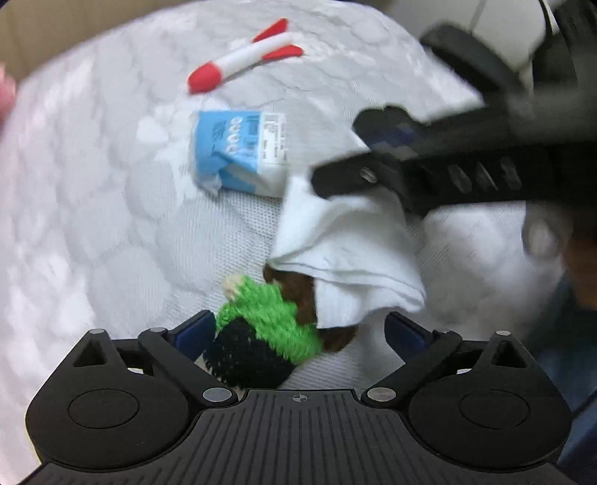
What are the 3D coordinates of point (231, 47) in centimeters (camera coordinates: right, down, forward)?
(-11.2, -32.7, 35.8)

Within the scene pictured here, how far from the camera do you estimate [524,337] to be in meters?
0.194

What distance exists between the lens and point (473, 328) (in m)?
0.197

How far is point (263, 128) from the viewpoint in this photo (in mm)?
203

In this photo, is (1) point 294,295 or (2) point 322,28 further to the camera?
(2) point 322,28

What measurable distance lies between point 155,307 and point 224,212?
0.095 m

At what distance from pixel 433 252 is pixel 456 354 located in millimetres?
164

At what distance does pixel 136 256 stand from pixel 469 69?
0.796 metres

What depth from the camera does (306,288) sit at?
6.05 inches

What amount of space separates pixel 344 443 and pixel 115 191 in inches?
10.86

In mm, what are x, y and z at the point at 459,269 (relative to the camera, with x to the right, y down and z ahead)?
(140, 18, 219)

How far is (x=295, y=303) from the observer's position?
15.4cm

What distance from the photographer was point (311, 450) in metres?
0.046

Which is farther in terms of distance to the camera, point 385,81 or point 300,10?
point 300,10

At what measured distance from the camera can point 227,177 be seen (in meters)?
0.208

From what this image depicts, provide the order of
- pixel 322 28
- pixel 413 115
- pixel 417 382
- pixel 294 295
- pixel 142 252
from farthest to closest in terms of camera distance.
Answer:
pixel 322 28, pixel 413 115, pixel 142 252, pixel 294 295, pixel 417 382

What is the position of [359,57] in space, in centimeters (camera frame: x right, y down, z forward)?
(9.4, -30.6, 36.3)

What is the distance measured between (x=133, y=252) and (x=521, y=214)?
411 mm

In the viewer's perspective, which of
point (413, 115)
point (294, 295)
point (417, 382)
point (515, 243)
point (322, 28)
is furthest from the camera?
point (322, 28)

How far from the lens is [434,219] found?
9.42 inches

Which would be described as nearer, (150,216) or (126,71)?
(150,216)

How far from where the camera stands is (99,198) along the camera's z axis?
21.9 centimetres
